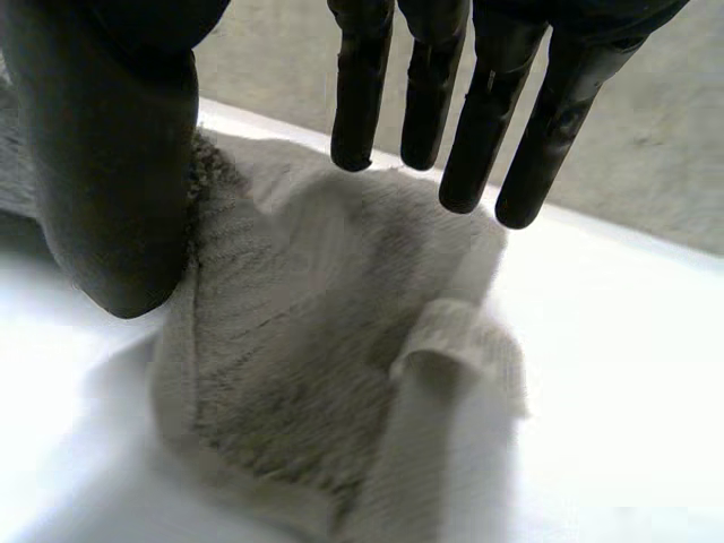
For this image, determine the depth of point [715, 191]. ~55.1 cm
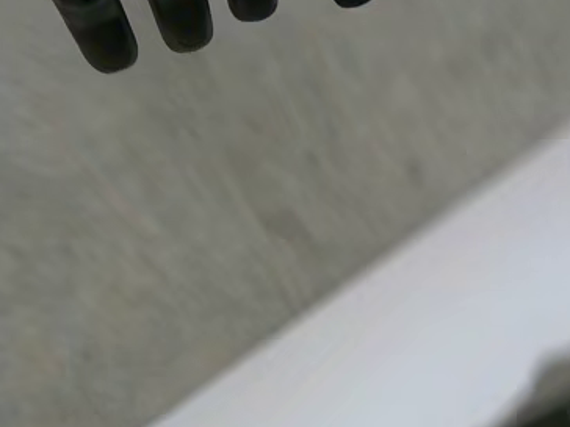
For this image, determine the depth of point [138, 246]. ~64.6 cm
